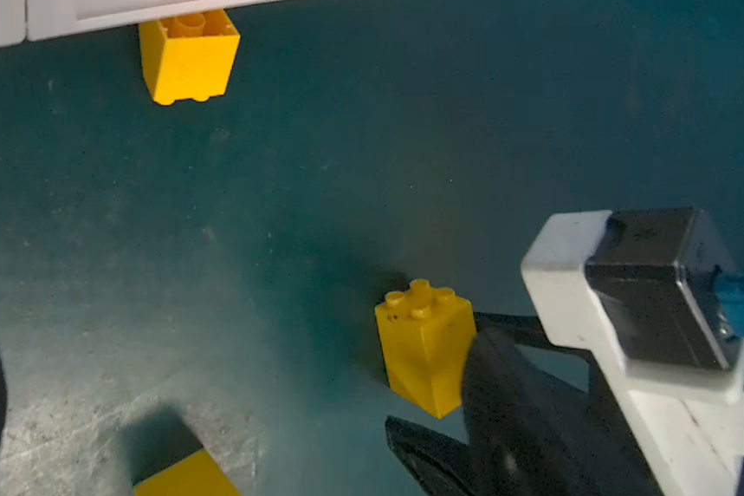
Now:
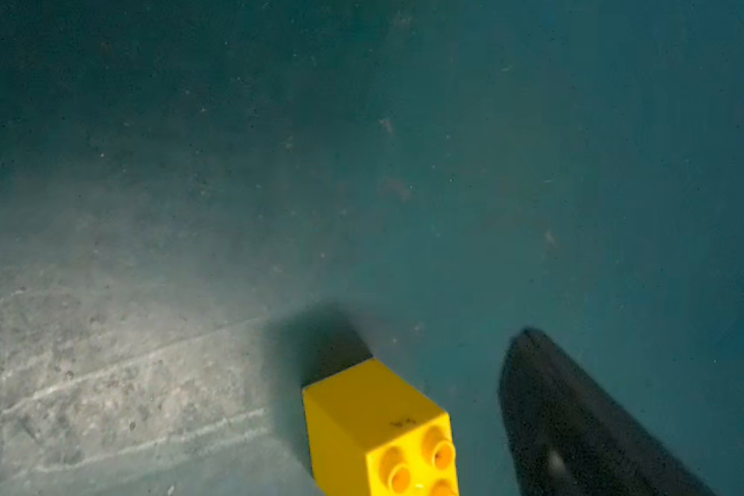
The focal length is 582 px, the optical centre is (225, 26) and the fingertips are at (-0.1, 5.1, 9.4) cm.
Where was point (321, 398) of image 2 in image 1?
[147, 493]
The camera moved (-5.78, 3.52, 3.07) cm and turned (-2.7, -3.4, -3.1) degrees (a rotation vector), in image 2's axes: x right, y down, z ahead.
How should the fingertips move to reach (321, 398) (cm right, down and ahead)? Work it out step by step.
In image 1: (147, 493)
Lens distortion: small
Corrected for the turn = (147, 493) rotated by (2.7, 3.4, 3.1) degrees = (161, 443)
Disparity in x = 161 − 321 = -160 px
Pixels from centre = 161 − 225 = -64 px
Depth = (focal length × move right − pixels from centre × move ahead) / disparity = (582 × (-5.78) − (-64) × 3.07) / (-160) = (-3363.96 − (-196.48)) / (-160) = -3167.48 / (-160) = 19.8 cm
Right of the camera ≈ 3.3 cm
Down from the camera ≈ 11.7 cm
From the fingertips = (right, down, depth) − fingertips = (3.3, 11.7, 19.8) − (-0.1, 5.1, 9.4) = (3.4, 6.6, 10.4) cm
Between the fingers? no
